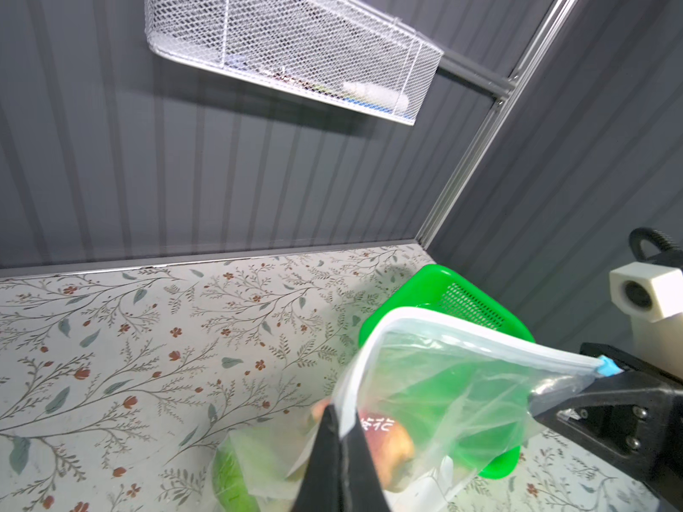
<question>nearer the camera? point x=103, y=104 or point x=626, y=84</question>
<answer>point x=103, y=104</answer>
<question>From the camera's viewpoint, is point x=454, y=110 closer in than point x=249, y=87?</question>
<answer>no</answer>
<question>What's the depth to point x=329, y=167? Use inches. No need to be exact.</question>
<answer>about 25 inches</answer>
<question>So how far away from us is point x=244, y=173 in this picture? Use inches. No need to be exact.</question>
<answer>about 22 inches</answer>
<question>What's the depth of point x=91, y=122 in this frame? Use inches. No need to be exact.</question>
<answer>about 16 inches</answer>
<question>Kindly provide the distance between point x=91, y=122 and point x=249, y=87. Use inches. No need to be exact.</question>
<answer>about 9 inches</answer>
